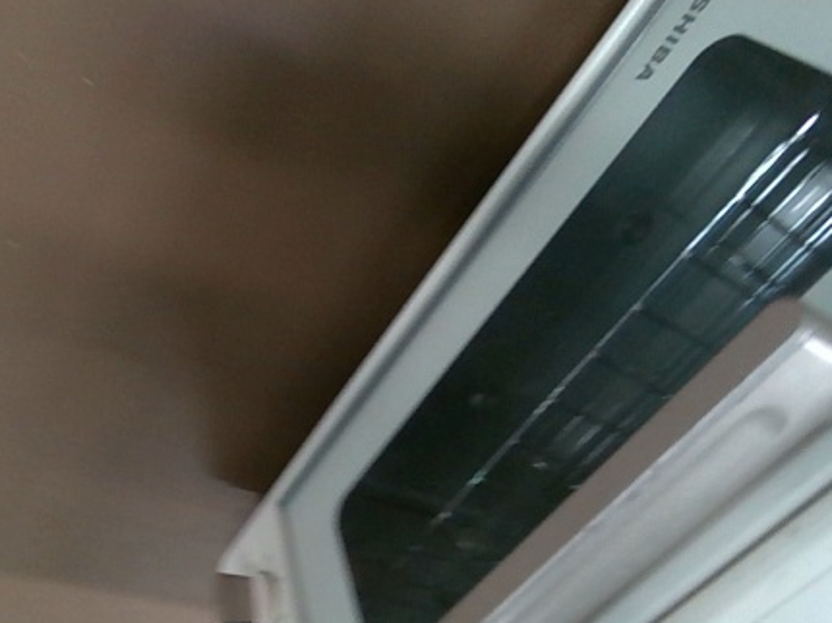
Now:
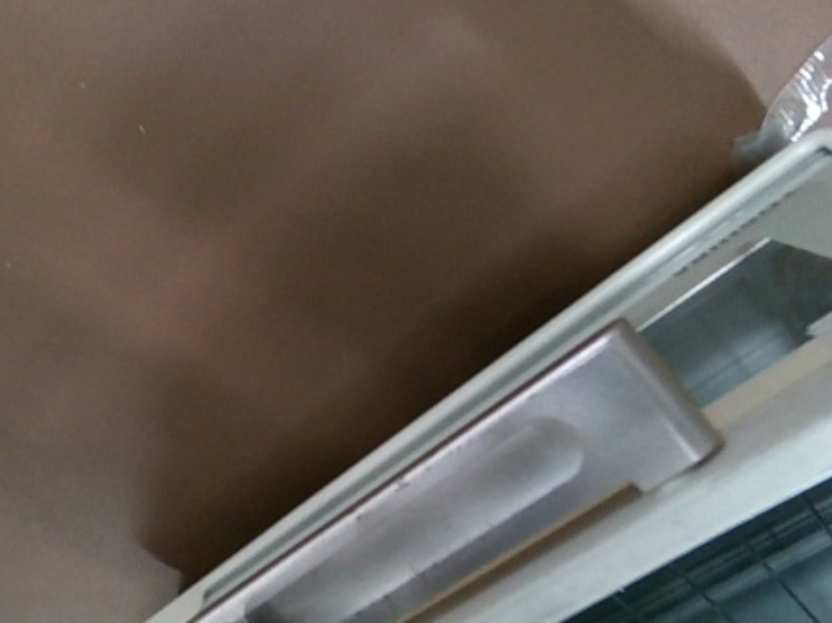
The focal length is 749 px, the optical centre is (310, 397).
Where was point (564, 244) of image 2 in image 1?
[520, 74]
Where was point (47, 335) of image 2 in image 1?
[66, 301]
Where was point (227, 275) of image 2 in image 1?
[208, 198]
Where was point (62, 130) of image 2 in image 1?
[17, 104]
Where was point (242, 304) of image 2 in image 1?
[231, 222]
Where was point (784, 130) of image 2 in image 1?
out of view
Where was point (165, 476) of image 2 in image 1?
[213, 406]
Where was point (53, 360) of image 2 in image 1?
[79, 323]
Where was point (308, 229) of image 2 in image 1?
[268, 131]
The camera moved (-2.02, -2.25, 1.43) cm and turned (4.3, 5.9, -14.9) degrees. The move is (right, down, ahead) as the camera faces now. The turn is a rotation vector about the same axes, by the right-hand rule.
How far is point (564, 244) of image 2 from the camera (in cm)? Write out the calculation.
Match in image 1: (520, 74)
Lens distortion: small
Corrected for the turn = (520, 74) rotated by (-4.3, -5.9, 14.9) degrees = (500, 197)
Disparity in x = 500 - 564 = -64 px
Pixels from centre = 500 - 310 = 190 px
Depth = (focal length * move right - pixels from centre * move ahead) / disparity = (749 * (-2.02) - 190 * 1.43) / (-64) = (-1512.98 - 271.7) / (-64) = -1784.68 / (-64) = 27.9 cm
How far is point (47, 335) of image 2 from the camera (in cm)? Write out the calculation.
Match in image 1: (66, 301)
Lens distortion: small
Corrected for the turn = (66, 301) rotated by (-4.3, -5.9, 14.9) degrees = (8, 283)
Disparity in y = 283 - 335 = -52 px
Pixels from centre = 283 - 397 = -114 px
Depth = (focal length * move down - pixels from centre * move ahead) / disparity = (749 * (-2.25) - (-114) * 1.43) / (-52) = (-1685.25 - (-163.02)) / (-52) = -1522.23 / (-52) = 29.3 cm
